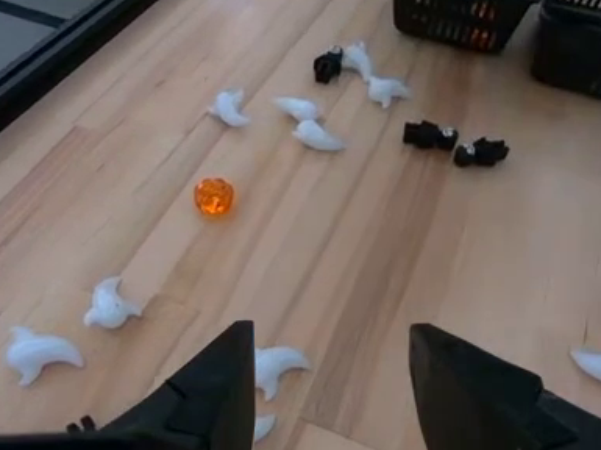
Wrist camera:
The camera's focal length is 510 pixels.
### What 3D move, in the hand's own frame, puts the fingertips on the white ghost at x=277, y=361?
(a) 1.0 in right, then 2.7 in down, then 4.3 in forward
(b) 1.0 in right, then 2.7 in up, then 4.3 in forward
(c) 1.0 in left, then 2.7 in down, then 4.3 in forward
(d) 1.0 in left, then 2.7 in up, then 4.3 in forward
(c) 1.0 in left, then 2.7 in down, then 4.3 in forward

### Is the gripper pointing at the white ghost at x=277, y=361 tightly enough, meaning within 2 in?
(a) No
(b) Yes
(a) No

